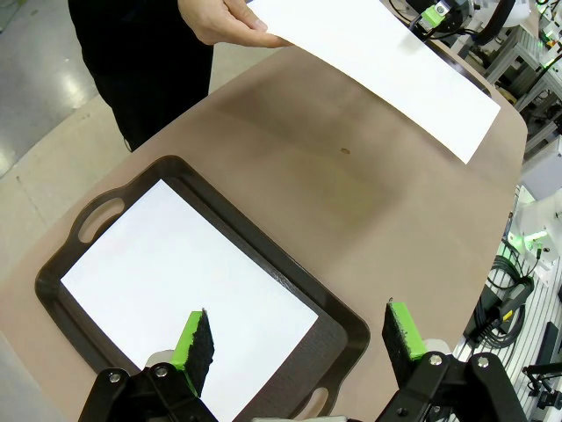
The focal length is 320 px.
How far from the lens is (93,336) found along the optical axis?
33.7cm

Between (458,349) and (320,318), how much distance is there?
43.4 centimetres

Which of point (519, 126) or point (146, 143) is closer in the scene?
point (146, 143)

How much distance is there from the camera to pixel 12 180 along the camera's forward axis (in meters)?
1.150

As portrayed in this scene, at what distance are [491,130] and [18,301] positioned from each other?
3.336 ft

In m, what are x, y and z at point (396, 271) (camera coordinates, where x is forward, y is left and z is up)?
(0.491, -0.200, -0.087)

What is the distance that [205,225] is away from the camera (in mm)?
436

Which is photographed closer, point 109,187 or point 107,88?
point 109,187

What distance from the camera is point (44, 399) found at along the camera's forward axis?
884 millimetres

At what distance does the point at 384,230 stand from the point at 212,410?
37.5 centimetres

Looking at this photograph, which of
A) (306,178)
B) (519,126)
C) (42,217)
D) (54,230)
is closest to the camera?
(54,230)

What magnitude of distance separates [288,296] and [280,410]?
0.154 meters

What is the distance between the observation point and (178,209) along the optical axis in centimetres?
43.5

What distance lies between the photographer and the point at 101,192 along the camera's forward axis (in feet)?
1.371

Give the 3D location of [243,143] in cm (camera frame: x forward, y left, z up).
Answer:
(51.2, 5.0, 12.1)

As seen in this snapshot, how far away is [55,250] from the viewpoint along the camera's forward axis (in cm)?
36.8

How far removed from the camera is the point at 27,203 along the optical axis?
1141 millimetres

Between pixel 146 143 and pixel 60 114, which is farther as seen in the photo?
pixel 60 114

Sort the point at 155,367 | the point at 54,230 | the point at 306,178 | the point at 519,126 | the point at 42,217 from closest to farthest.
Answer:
the point at 155,367, the point at 54,230, the point at 306,178, the point at 519,126, the point at 42,217

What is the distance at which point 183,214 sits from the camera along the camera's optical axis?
43.4cm

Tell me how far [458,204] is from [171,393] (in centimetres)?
61.3

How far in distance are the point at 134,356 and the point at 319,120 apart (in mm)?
474

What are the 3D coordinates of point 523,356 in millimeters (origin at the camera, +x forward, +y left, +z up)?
(610, -674, -375)
